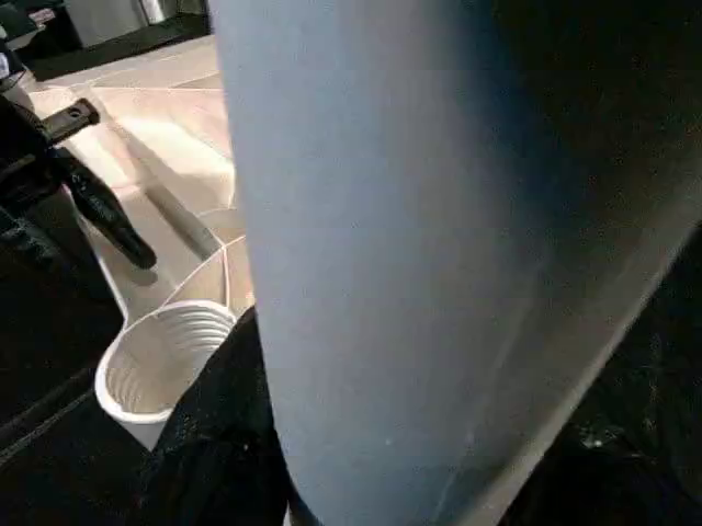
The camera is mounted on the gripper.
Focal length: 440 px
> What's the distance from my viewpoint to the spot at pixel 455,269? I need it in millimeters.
46 millimeters.
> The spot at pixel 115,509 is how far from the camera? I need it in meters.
0.172 meters.
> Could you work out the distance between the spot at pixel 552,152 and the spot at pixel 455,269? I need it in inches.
0.6 inches.
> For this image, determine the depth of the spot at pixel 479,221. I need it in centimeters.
4.3 centimeters.
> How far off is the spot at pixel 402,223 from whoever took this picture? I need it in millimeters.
45 millimeters.
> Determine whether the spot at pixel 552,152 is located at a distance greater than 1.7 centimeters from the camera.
Yes.
